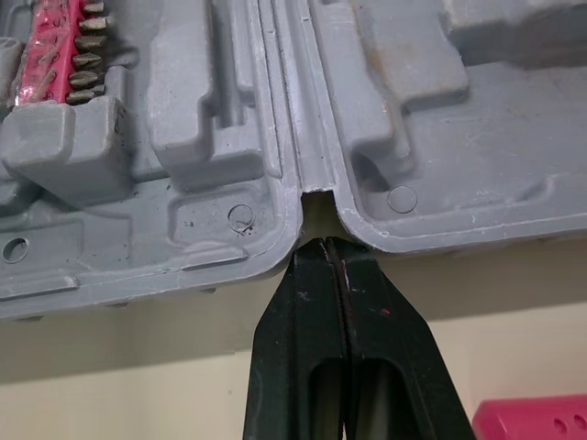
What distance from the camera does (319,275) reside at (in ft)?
0.25

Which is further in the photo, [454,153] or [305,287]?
[454,153]

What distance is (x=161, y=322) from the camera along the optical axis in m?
0.10

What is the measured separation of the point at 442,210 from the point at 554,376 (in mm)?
49

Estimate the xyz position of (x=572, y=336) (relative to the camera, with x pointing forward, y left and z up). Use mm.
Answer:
(90, -70, -30)

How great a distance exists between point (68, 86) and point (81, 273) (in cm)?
6.8

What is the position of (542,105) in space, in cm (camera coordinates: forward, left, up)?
(10.7, -7.4, 3.4)

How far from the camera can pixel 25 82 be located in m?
0.12

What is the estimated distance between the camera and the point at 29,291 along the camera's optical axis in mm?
85

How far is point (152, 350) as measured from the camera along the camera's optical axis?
0.330ft

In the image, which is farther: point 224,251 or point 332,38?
point 332,38

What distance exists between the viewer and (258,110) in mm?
100

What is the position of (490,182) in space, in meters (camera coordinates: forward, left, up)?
(0.098, -0.054, 0.010)

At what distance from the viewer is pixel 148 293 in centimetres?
8.3

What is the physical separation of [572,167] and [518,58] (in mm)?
40

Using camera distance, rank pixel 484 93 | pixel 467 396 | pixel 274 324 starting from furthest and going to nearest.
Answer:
pixel 484 93
pixel 467 396
pixel 274 324

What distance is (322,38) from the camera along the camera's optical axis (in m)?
0.11

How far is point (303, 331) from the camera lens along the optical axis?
0.06 m

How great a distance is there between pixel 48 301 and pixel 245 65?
8.2cm

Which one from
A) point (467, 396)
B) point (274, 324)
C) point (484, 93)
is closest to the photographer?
point (274, 324)

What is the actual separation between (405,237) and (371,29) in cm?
7.2

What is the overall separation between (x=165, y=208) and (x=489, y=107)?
0.10m
